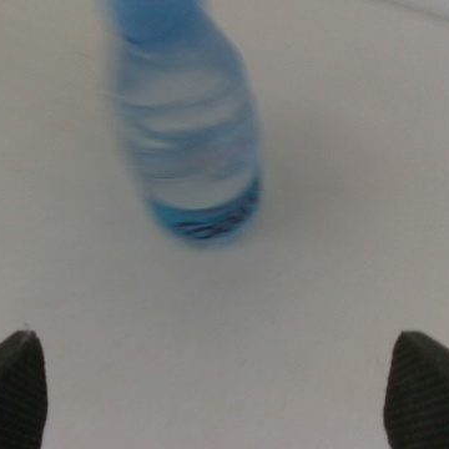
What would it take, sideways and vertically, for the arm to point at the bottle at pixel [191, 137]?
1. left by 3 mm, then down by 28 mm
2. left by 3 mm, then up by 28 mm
2.
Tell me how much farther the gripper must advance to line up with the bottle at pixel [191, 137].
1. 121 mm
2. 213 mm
1.
